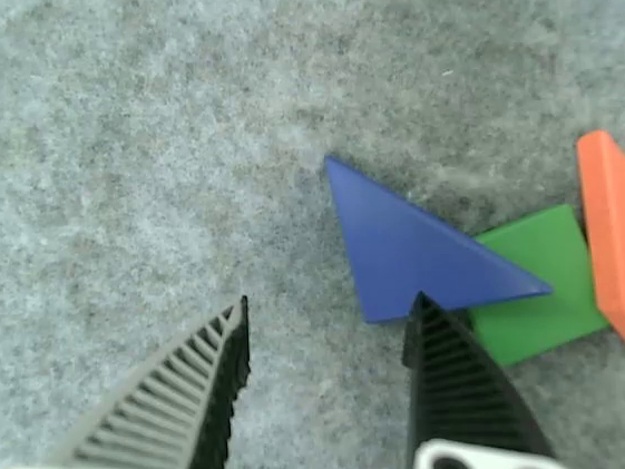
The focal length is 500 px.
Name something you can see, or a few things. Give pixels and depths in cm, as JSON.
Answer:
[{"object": "green wooden square", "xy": [565, 267], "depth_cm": 13.7}, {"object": "orange wooden parallelogram", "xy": [624, 243], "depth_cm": 13.1}, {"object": "dark blue wooden triangle", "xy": [412, 250], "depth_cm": 13.3}]

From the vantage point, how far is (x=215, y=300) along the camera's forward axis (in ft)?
0.49

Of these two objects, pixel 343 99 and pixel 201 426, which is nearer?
pixel 201 426

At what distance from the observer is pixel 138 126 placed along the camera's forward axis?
150mm

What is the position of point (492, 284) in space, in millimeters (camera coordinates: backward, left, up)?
(-126, -45, -13)

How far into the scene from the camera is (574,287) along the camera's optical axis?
13.6cm

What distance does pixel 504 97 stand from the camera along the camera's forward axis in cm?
14.8

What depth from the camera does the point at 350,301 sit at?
5.84 inches

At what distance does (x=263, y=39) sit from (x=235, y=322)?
85mm

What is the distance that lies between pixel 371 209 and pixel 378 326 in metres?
0.04

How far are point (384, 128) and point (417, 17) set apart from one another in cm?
3.4

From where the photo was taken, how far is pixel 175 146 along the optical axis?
15.0 cm

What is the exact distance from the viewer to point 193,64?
5.89 inches

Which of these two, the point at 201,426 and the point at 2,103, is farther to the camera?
the point at 2,103

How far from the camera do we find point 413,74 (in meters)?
0.15

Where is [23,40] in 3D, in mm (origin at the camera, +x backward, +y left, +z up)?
(-151, 86, 58)

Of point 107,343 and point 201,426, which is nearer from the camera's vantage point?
point 201,426

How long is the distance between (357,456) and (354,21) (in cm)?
12.8
